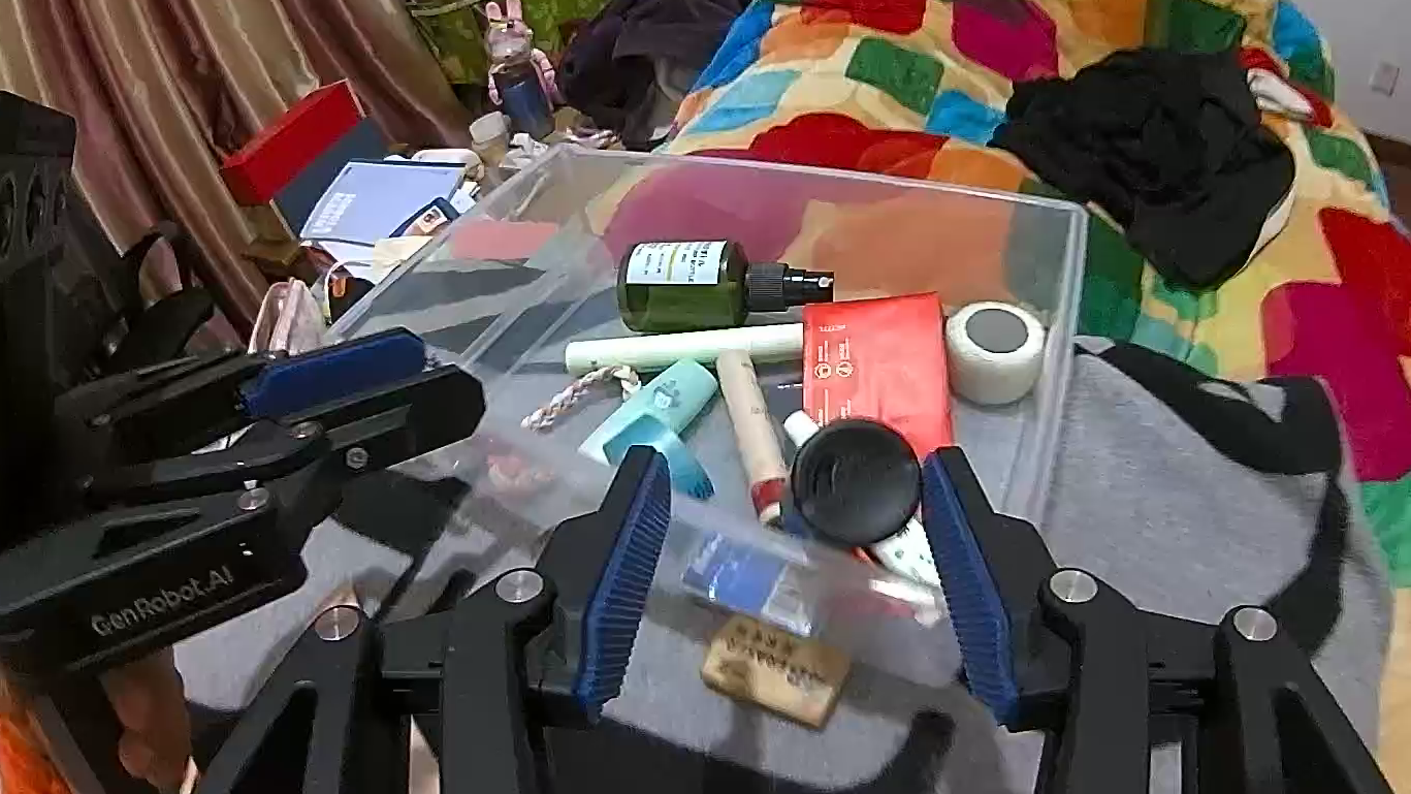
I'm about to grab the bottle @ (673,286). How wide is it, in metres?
Just about 0.04 metres.
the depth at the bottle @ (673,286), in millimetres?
It's about 269 millimetres away.
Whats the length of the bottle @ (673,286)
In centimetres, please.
Around 9 centimetres, longest side.
